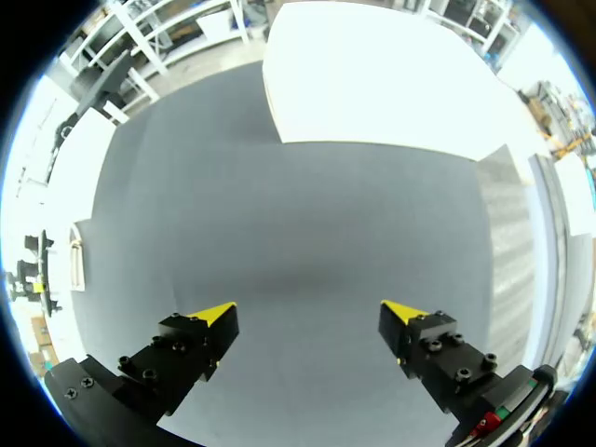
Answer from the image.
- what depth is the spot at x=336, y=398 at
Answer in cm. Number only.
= 21.5
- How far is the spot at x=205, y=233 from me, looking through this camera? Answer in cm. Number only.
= 26.4
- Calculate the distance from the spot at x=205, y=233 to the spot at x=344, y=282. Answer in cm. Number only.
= 20.8
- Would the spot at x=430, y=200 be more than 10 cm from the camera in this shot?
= Yes.
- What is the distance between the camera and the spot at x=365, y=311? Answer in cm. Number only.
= 23.7
